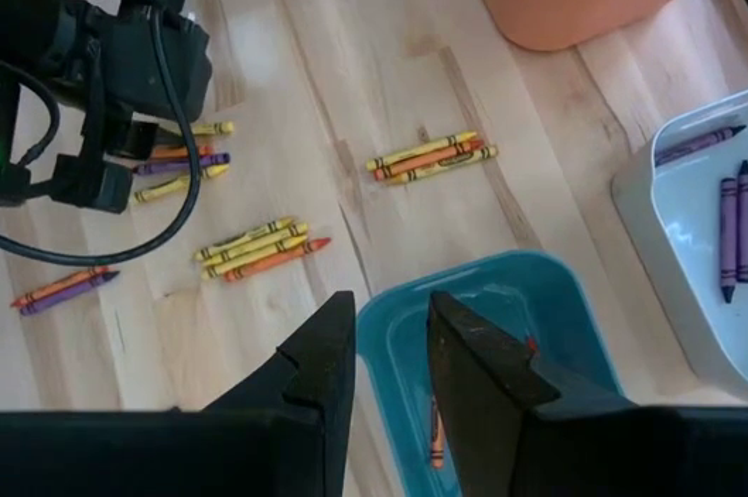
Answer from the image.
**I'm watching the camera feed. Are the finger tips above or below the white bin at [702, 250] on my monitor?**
below

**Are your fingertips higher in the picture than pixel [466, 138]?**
no

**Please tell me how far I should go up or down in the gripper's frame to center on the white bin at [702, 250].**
2.8 in down

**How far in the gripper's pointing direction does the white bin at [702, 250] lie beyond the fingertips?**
8.5 in

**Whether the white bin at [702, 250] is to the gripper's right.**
yes

